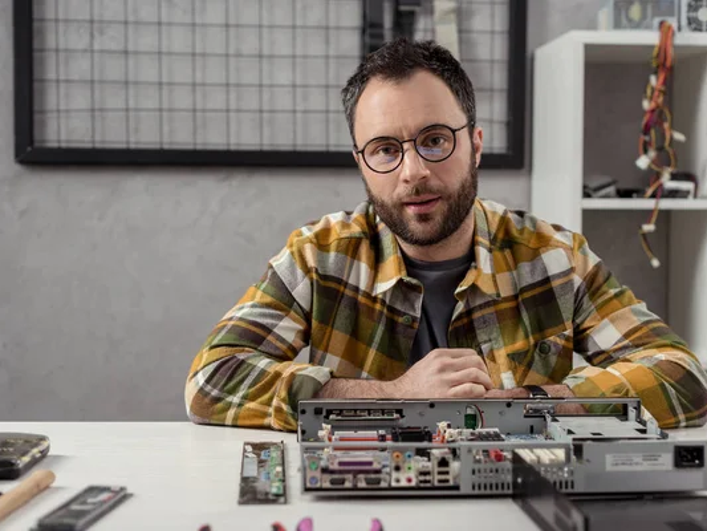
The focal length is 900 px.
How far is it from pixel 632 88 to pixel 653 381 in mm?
1501

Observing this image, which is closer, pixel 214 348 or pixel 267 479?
pixel 267 479

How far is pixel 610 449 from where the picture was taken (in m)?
0.97

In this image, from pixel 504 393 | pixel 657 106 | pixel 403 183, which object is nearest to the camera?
pixel 504 393

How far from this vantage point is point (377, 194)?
1.72 meters

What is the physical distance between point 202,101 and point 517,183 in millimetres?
973

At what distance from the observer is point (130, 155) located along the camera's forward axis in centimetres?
261

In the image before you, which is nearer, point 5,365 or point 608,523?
point 608,523

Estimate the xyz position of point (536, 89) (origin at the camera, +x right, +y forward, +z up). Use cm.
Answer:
(55, 267, 52)

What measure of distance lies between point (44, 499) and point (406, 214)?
89 centimetres

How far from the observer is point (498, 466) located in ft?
3.27

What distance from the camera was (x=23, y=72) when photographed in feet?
8.43

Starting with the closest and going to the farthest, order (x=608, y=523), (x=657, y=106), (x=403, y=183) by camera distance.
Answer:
(x=608, y=523), (x=403, y=183), (x=657, y=106)

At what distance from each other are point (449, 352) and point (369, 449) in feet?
1.42

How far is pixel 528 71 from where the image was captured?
8.84ft

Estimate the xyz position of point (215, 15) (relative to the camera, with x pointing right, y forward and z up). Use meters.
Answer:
(-0.40, 2.62, 0.73)

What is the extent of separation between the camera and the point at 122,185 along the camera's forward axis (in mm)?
2647

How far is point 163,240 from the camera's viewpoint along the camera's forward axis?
2.67 metres

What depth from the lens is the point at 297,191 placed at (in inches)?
105

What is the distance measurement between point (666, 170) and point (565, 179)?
0.29m

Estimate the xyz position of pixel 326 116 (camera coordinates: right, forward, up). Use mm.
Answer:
(-79, 2664, 443)

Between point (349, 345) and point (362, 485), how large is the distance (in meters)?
0.77

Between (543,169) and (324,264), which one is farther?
(543,169)
